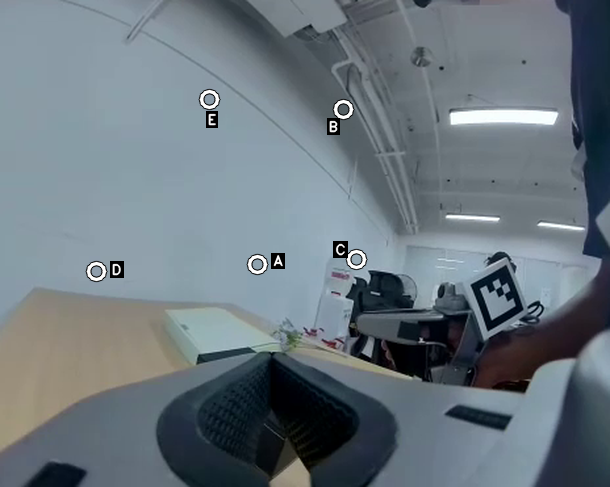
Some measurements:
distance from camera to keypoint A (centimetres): 136.5
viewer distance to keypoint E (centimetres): 97.3
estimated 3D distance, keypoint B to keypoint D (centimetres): 306.1
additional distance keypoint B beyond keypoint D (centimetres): 189.2
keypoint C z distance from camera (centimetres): 290.6
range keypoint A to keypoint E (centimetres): 113.4
